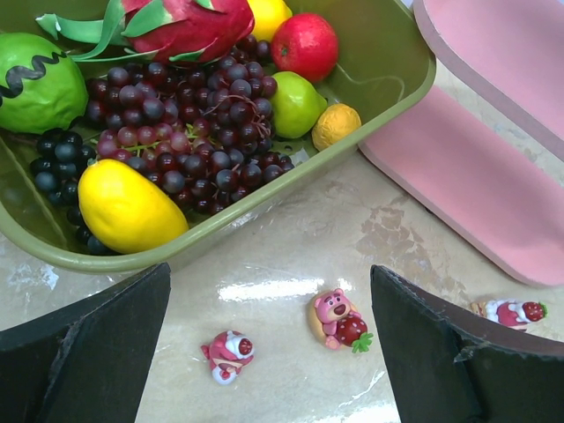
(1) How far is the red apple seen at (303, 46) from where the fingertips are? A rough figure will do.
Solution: 315 millimeters
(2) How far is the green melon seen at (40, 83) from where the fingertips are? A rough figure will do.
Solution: 252 millimeters
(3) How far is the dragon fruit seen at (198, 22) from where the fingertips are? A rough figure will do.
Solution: 267 millimeters
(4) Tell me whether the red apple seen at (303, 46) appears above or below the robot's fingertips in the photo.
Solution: above
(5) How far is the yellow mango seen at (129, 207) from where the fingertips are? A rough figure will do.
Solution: 162 millimeters
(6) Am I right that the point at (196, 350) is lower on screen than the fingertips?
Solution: yes
